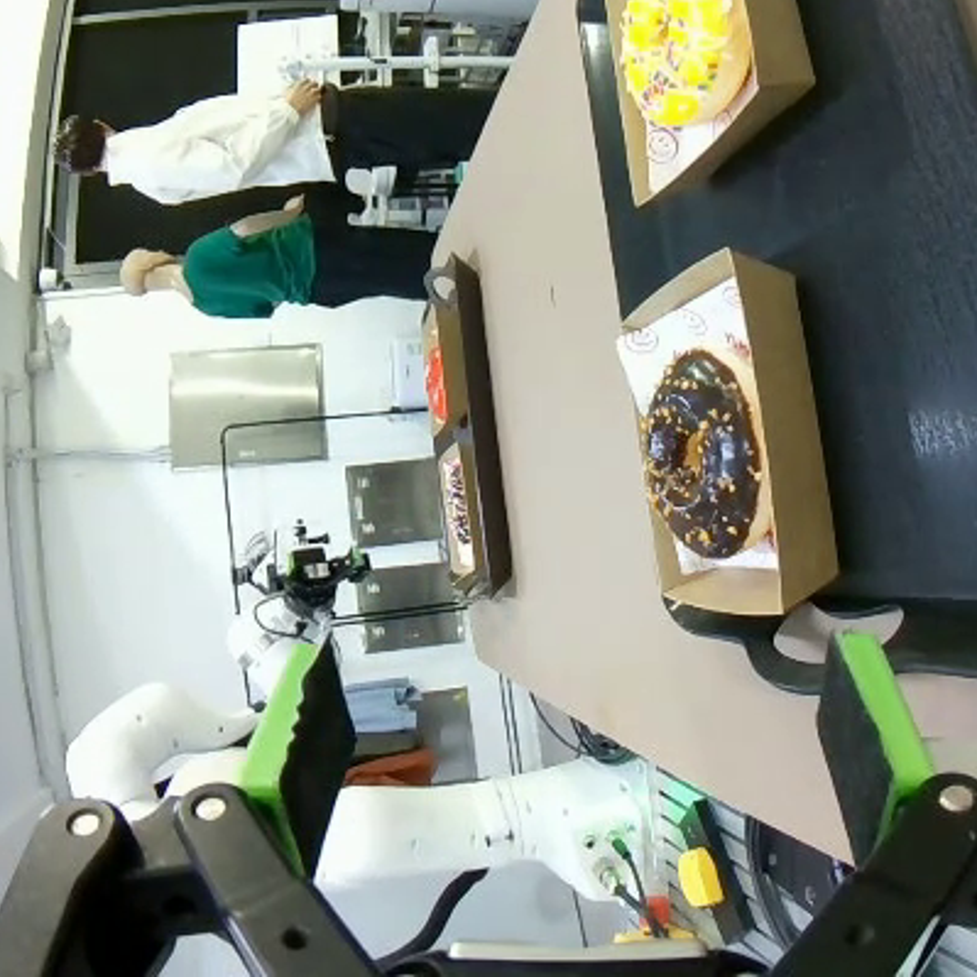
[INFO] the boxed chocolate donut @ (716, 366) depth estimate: 14 in
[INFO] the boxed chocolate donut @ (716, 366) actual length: 6 in
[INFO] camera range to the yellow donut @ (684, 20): 14 in
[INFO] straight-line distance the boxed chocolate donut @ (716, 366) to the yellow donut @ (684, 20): 6 in
